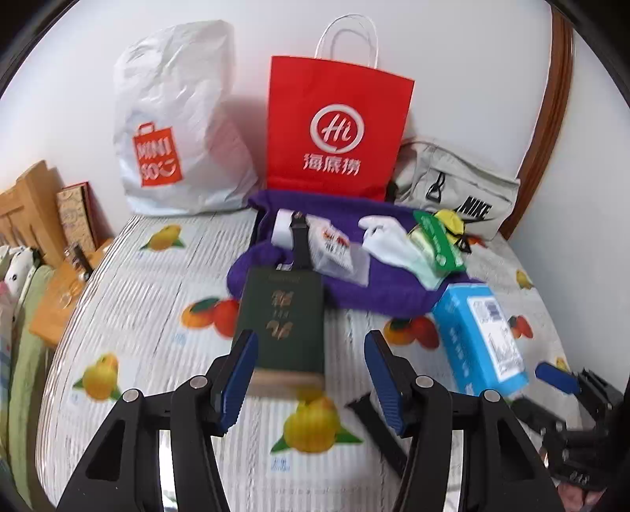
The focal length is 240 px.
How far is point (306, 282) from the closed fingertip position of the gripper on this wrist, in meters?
0.111

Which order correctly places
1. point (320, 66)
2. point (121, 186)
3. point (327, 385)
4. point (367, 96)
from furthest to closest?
1. point (121, 186)
2. point (367, 96)
3. point (320, 66)
4. point (327, 385)

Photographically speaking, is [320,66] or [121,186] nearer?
[320,66]

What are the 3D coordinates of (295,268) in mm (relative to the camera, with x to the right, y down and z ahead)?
(-20, -7, 307)

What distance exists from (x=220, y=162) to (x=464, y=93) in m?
0.552

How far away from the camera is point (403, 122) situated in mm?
323

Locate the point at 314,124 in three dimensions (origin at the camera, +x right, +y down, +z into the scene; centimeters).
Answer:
(0.4, -23.7, 33.2)

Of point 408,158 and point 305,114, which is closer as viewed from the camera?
point 305,114

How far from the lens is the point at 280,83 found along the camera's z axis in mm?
281

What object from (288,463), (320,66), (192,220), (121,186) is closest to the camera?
(288,463)

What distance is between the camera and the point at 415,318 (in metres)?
0.300

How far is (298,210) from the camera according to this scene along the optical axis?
41.3 cm

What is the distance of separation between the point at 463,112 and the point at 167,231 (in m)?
0.680

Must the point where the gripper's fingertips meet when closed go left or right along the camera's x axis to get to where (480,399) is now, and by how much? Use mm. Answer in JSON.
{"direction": "right", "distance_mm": 61}

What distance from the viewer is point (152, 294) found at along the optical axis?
0.270m

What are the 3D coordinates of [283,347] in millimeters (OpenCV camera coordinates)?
(-22, 60, 189)

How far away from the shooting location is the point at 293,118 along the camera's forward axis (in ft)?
1.067

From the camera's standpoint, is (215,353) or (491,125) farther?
(491,125)

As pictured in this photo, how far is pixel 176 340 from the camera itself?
237 mm

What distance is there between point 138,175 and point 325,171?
32.2 cm

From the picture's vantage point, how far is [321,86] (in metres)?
0.285

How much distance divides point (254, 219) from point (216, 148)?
141 mm

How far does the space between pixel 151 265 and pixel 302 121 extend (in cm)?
32.1

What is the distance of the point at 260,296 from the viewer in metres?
0.220

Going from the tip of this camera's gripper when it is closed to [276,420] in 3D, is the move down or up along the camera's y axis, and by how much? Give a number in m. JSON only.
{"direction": "down", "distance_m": 0.105}

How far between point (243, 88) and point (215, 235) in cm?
30.5

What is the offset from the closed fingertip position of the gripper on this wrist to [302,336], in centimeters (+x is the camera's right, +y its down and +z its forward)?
(-0.7, 1.8, 6.9)
